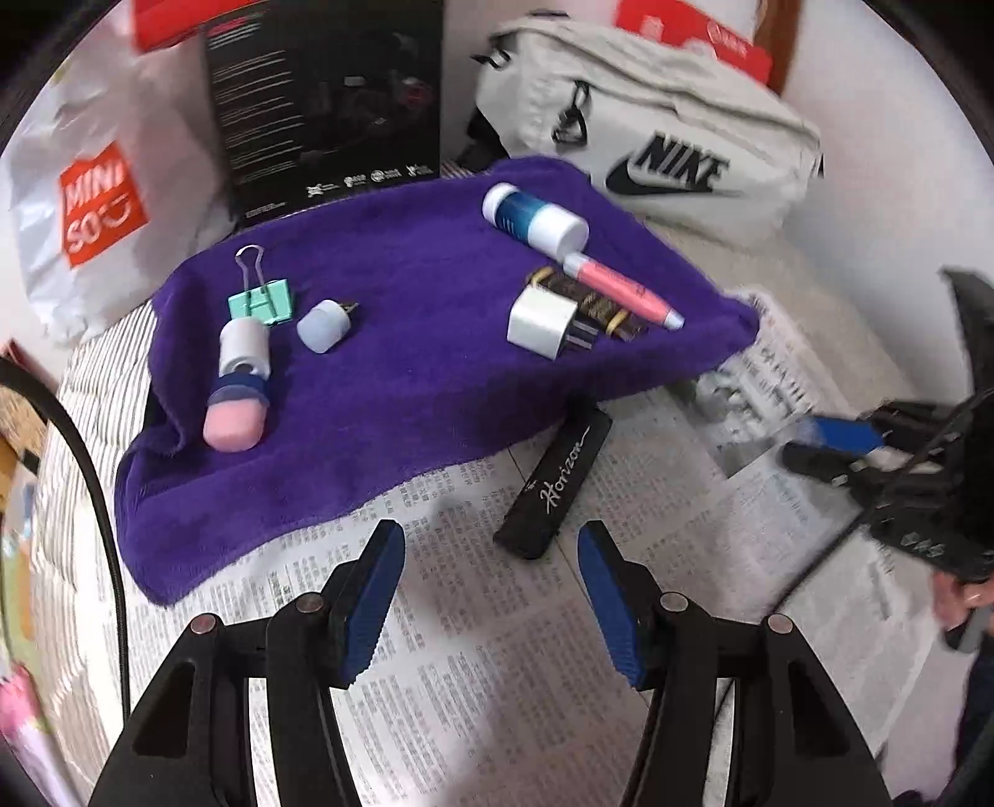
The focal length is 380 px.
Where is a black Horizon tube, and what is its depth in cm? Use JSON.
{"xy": [558, 482], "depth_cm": 15.7}
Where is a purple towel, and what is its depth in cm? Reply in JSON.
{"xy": [404, 385], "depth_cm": 18.6}
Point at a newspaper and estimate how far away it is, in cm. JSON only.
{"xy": [435, 621], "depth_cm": 13.5}
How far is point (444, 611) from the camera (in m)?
0.137
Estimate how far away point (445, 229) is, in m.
0.263
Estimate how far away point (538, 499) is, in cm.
15.2
